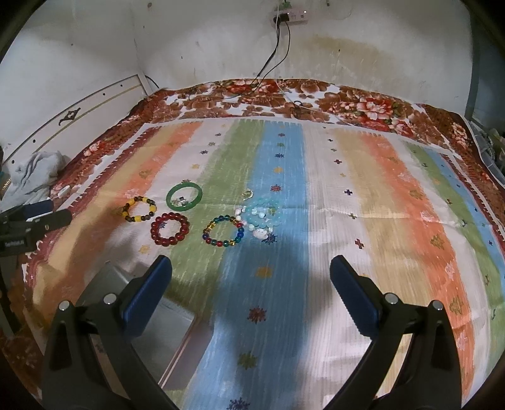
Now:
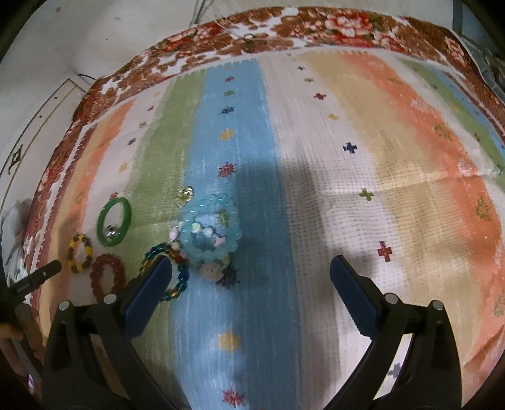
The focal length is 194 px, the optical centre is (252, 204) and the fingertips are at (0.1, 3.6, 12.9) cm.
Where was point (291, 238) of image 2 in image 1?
[308, 226]
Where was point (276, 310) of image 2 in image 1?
[296, 258]
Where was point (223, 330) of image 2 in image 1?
[262, 264]
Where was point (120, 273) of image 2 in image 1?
[186, 227]
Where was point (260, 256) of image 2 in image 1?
[290, 231]
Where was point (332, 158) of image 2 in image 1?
[336, 195]
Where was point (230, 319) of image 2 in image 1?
[267, 259]
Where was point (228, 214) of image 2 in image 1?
[275, 209]
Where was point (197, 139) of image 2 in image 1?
[258, 167]
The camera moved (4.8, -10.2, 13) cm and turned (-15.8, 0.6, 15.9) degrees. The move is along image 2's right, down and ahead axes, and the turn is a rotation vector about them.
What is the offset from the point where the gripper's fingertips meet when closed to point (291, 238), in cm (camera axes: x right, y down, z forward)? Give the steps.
In image 1: (308, 226)
Lens distortion: small
With the camera's turn undone = (308, 226) rotated by (15.8, -0.6, -15.9) degrees = (303, 157)
Shift in y = 157 - 238 = -81 px
Pixels from centre = 157 - 204 = -47 px
Depth = (focal length * move down - pixels from centre * move ahead) / shift = (194 * (-10.2) - (-47) * 13) / (-81) = (-1978.8 - (-611)) / (-81) = -1367.8 / (-81) = 16.9 cm
Right of the camera = (x - centre x) * depth / focal length = (291 - 252) * 16.9 / 194 = 3.4 cm
Down from the camera = (y - centre y) * depth / focal length = (238 - 204) * 16.9 / 194 = 3.0 cm
Offset = (right, down, depth) - fingertips = (3.4, 3.0, 16.9) - (0.1, 3.6, 12.9) = (3.3, -0.6, 4.0) cm
Would the fingertips close on that exact spot? no
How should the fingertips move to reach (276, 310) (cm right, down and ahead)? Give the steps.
In image 1: (296, 258)
Lens distortion: too large to triangulate
Estimated depth: about 13.9 cm
Right of the camera: about 2.0 cm
Down from the camera: about 8.6 cm
Offset = (right, down, depth) - fingertips = (2.0, 8.6, 13.9) - (0.1, 3.6, 12.9) = (1.9, 5.0, 1.0) cm
Would the fingertips close on that exact spot? no
